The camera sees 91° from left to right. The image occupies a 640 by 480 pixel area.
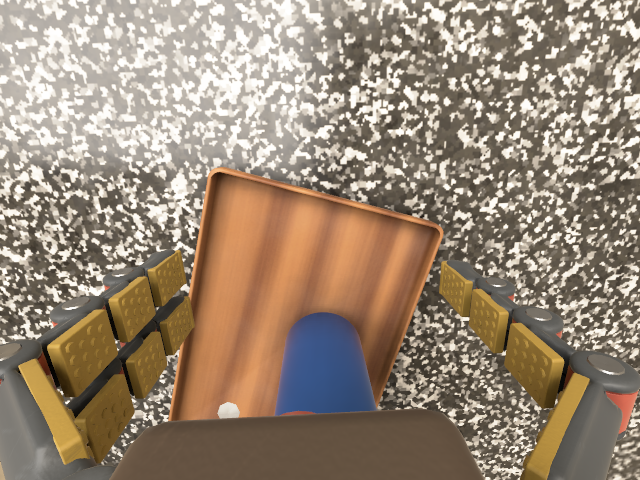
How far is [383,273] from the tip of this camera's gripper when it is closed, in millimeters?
112

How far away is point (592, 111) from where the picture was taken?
234mm

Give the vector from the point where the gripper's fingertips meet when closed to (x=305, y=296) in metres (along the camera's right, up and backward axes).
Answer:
(-0.009, -0.026, -0.102)

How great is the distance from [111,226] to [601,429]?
29.8cm

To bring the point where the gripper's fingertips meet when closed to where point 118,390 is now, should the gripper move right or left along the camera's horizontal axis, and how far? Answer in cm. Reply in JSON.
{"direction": "left", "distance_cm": 6.6}

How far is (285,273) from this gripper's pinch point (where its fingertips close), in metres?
0.099

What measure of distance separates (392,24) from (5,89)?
27.5 centimetres

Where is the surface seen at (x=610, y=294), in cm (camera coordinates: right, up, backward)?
(25.5, -4.8, -27.7)

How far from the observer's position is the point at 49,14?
21.1 cm

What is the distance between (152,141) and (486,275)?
288 mm

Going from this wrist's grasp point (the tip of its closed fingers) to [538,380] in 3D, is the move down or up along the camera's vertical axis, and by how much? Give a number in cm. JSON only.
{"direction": "down", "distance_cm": 2.0}

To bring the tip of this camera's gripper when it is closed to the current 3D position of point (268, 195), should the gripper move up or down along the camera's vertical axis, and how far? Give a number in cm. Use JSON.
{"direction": "up", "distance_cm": 5.7}

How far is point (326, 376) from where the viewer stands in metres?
0.193

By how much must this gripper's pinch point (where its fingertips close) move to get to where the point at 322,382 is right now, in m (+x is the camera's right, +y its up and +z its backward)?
(0.004, -0.062, -0.020)

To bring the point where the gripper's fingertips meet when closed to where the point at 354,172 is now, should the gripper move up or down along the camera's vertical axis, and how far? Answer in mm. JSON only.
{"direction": "up", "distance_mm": 74}

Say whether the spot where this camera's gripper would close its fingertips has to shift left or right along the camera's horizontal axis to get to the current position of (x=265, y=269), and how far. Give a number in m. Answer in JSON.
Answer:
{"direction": "left", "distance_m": 0.042}

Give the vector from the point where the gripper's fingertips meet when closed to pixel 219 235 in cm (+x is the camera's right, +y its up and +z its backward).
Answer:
(-7.7, 2.6, -8.5)

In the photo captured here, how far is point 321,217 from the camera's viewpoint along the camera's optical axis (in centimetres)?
25.0

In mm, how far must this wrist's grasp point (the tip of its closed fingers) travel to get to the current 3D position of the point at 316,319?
99

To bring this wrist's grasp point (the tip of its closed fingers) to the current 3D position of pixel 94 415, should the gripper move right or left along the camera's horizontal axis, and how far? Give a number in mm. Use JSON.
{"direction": "left", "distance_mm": 66}
